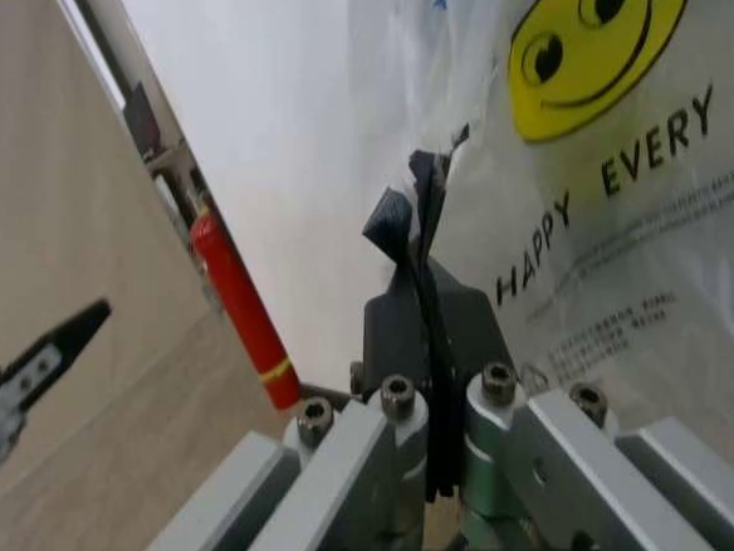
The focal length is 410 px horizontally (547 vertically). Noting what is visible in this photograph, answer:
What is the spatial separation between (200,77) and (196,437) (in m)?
0.82

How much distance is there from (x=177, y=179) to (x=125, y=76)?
100.3 cm

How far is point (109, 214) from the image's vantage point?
6.312 ft

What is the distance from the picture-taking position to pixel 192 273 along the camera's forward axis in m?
2.15

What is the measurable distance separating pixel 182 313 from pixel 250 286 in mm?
1276

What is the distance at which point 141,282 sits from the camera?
1997mm

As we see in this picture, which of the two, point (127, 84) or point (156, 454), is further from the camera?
point (127, 84)

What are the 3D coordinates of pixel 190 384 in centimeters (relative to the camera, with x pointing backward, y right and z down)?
(-156.7, -67.6, 31.2)

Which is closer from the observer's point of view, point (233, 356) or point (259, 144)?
point (259, 144)

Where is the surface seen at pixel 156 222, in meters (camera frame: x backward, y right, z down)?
(-2.047, -1.051, -0.200)

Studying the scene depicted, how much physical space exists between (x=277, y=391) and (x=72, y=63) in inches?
64.24

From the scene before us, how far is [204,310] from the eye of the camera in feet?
7.13

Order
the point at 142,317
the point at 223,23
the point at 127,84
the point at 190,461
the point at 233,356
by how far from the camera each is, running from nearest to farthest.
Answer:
1. the point at 223,23
2. the point at 190,461
3. the point at 233,356
4. the point at 142,317
5. the point at 127,84

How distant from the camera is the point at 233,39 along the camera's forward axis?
648 millimetres

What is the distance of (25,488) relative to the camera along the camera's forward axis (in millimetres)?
1616

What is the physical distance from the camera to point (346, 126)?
0.57 m

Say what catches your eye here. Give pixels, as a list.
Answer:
- garbage bag (603, 162)

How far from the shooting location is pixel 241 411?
1.20 metres
